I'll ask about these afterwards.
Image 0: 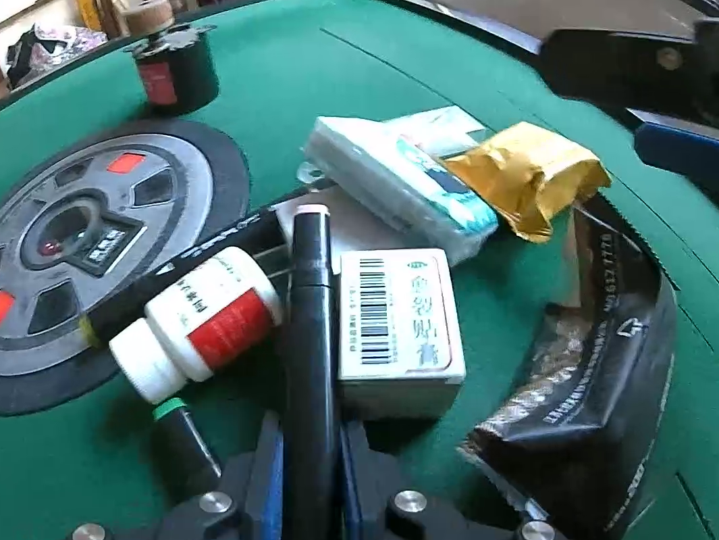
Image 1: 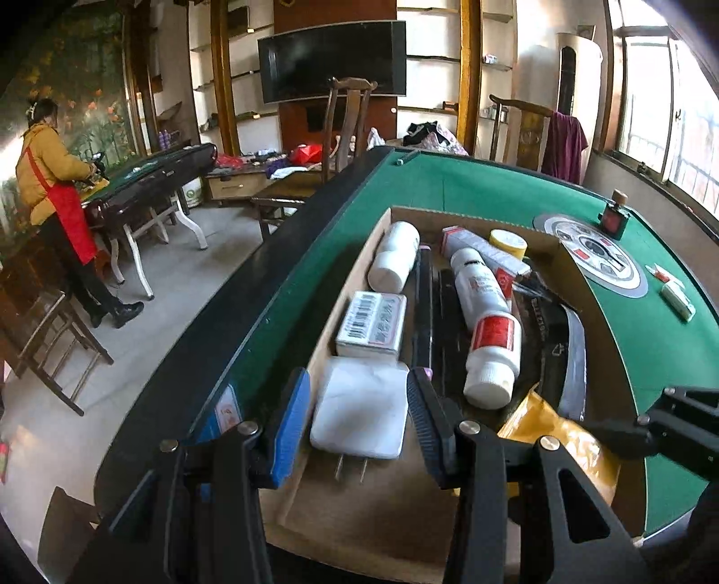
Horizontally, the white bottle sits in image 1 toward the right.
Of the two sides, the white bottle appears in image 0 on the left.
